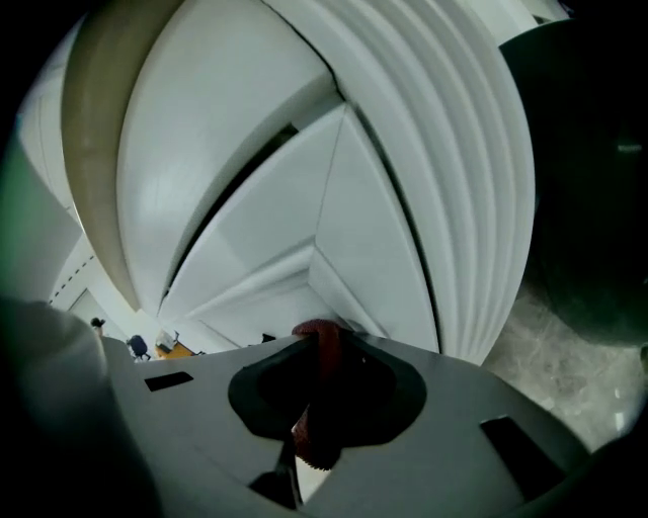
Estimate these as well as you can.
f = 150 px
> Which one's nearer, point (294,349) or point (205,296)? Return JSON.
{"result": "point (294,349)"}
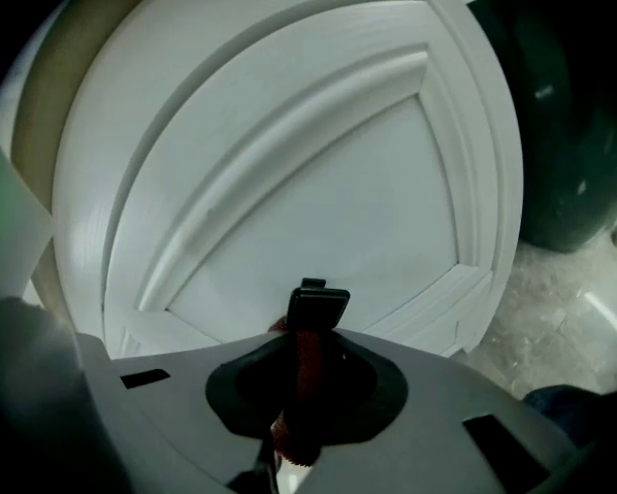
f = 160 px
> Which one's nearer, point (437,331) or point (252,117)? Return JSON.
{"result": "point (252,117)"}
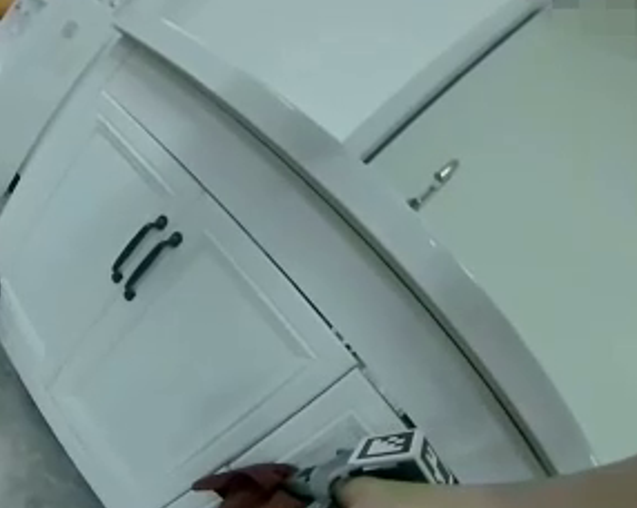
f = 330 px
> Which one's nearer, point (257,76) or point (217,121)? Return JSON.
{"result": "point (217,121)"}
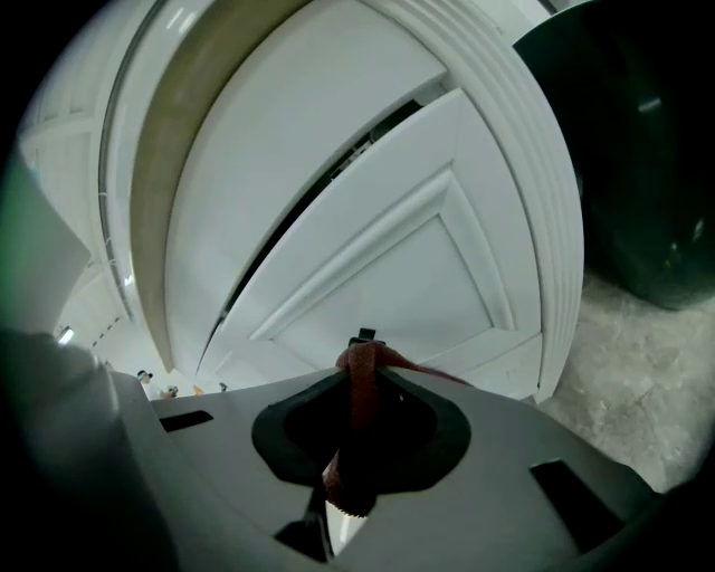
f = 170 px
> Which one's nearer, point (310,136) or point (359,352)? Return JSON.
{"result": "point (310,136)"}
